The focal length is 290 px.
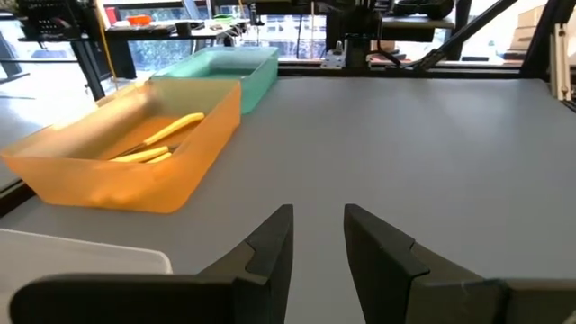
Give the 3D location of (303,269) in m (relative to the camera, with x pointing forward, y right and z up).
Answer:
(0.243, 0.011, -0.087)

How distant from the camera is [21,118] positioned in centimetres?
278.8

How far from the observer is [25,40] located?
211.6 centimetres

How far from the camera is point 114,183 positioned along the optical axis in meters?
0.28

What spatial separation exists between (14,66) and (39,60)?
1.649ft

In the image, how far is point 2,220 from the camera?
12.02 inches

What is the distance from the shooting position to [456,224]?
27.9 centimetres

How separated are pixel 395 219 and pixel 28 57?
445.9 centimetres

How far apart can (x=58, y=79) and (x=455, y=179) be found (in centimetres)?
436.9

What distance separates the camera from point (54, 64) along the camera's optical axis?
3.28 metres

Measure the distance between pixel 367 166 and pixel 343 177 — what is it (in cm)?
4.3

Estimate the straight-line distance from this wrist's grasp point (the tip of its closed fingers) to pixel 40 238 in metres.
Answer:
0.20

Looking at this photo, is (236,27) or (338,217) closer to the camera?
(338,217)

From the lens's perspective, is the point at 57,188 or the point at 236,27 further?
the point at 236,27

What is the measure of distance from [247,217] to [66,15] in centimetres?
235.5

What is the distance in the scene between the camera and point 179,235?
0.920 ft

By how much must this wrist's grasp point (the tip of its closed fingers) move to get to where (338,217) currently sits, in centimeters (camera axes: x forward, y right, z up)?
(18.5, 3.8, -3.4)

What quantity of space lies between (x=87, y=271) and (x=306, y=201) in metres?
0.20

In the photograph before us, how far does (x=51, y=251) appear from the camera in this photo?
19.4 centimetres

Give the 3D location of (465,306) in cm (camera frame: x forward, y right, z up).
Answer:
(4.3, 2.6, -2.1)

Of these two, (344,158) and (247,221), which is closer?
(247,221)

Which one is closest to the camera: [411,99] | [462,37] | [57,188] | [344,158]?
[57,188]

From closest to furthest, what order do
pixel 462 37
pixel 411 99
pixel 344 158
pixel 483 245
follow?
1. pixel 483 245
2. pixel 344 158
3. pixel 411 99
4. pixel 462 37

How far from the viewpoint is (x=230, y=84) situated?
0.47 metres

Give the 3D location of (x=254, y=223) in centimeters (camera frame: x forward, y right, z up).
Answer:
(29.0, -3.6, -5.8)

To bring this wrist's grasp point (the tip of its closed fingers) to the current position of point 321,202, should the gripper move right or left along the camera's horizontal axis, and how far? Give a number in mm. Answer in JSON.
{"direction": "right", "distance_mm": 23}

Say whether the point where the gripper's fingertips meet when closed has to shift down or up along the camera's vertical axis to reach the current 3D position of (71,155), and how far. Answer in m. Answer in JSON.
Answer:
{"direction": "up", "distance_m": 0.031}
